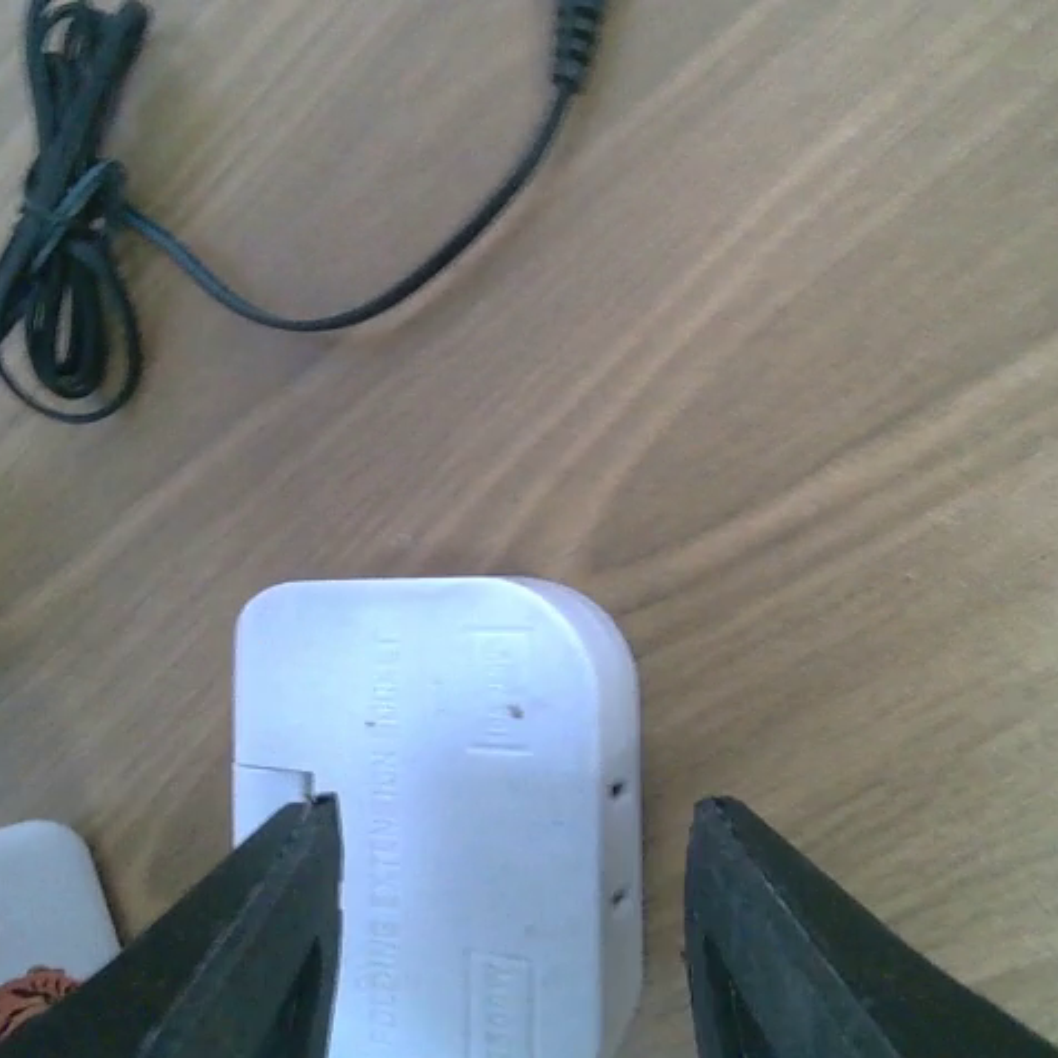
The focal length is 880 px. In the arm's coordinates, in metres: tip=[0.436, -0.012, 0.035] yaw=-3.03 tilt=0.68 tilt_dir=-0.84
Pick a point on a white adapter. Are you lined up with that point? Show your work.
White adapter: pixel (441, 801)
Where the gripper would land if it went straight down: (529, 844)
Error right in the picture ~ -0.012 m
Error up in the picture ~ 0.004 m
Picture right, in the arm's axes = (cos(yaw), sin(yaw)) = (cos(-3.03), sin(-3.03)) = (-0.994, -0.111)
Picture up, in the arm's axes = (-sin(yaw), cos(yaw)) = (0.111, -0.994)
Move = error right * picture right + error up * picture up = -0.012 * (-0.994, -0.111) + 0.004 * (0.111, -0.994) = (0.012, -0.003) m
Goal = tip + move = (0.436, -0.012) + (0.012, -0.003) = (0.448, -0.015) m
Length of the move = sqrt(0.012**2 + (-0.003)**2) = 0.012 m
Lined up (within 0.02 m)? 0.012 < 0.02, so yes
